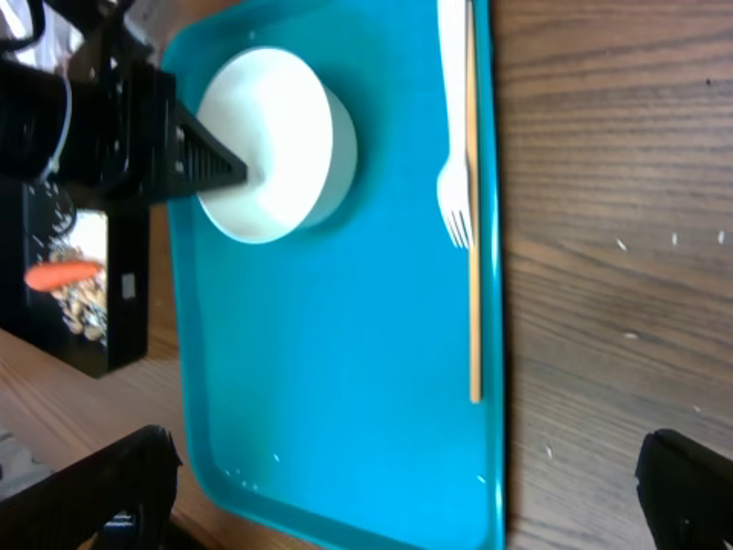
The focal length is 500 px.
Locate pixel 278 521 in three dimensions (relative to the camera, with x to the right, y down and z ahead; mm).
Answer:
(-70, 200, 410)

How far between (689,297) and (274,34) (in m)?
0.332

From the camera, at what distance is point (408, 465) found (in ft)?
1.131

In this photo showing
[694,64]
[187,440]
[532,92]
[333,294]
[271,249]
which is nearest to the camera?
[694,64]

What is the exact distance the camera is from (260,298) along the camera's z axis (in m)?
0.413

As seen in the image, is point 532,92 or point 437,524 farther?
point 437,524

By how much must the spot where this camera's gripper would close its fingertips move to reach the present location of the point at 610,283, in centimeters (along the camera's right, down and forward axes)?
(12.4, -3.0, 16.4)

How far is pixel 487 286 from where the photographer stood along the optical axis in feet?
0.943

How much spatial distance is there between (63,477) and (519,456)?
0.908 feet

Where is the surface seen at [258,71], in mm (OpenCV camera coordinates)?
(-72, -138, 341)

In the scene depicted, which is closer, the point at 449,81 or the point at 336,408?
the point at 449,81

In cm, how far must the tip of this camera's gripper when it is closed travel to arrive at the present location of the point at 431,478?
26.4

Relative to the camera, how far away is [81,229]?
21.63 inches

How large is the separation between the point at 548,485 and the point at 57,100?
0.340 m

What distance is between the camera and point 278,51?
0.326 metres

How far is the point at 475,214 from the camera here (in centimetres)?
28.8

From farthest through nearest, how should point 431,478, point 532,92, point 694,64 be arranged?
point 431,478
point 532,92
point 694,64

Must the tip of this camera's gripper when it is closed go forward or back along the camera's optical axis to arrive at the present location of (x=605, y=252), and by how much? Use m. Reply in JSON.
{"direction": "forward", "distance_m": 0.164}

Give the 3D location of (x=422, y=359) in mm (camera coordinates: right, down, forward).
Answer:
(38, 56, 329)

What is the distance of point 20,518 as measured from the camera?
2.52 inches

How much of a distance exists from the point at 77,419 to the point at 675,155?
672mm

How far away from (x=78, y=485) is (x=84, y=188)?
0.263 metres

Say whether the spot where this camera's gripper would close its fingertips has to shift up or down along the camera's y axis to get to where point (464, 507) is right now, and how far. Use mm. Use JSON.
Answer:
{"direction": "down", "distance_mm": 119}

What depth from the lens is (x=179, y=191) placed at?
1.009 feet

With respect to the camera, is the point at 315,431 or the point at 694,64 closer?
the point at 694,64

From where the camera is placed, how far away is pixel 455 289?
0.309 m

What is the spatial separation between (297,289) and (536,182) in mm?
197
